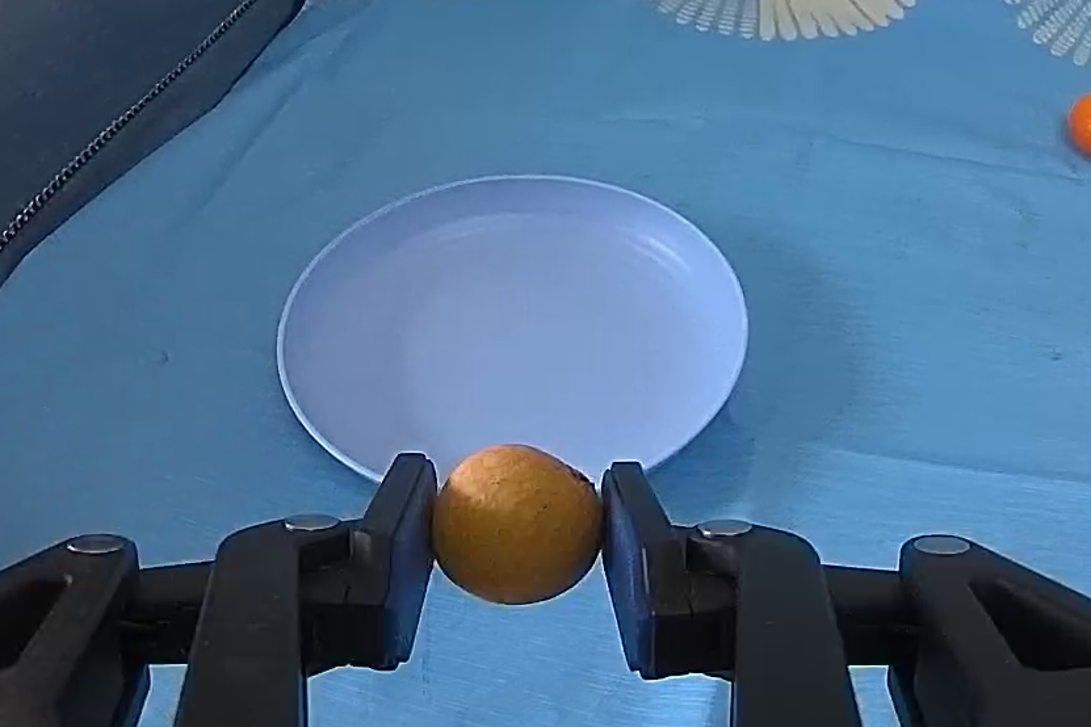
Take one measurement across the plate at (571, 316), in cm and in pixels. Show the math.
Physical size ~ 19.5 cm
Opposite edges: (278, 328), (747, 328)
Apparent size = 747 - 278 = 469 px
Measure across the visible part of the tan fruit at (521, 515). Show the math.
Physical size ~ 2.1 cm
Opposite edges: (481, 597), (551, 457)
Apparent size = sqrt((551 - 481)**2 + (597 - 457)**2) = 157 px
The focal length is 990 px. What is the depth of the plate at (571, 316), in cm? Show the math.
Depth = focal length * physical size / apparent size = 990 * 19.5 / 469 = 41.2 cm
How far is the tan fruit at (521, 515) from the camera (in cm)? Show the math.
Depth = focal length * physical size / apparent size = 990 * 2.1 / 157 = 13.2 cm
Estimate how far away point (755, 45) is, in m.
0.601
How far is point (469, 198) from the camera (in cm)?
47.6
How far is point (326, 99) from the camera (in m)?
0.582
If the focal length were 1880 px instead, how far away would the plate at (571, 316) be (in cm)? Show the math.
Depth = focal length * physical size / apparent size = 1880 * 19.5 / 469 = 78.2 cm
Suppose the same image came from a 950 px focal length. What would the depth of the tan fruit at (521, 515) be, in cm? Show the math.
Depth = focal length * physical size / apparent size = 950 * 2.1 / 157 = 12.7 cm
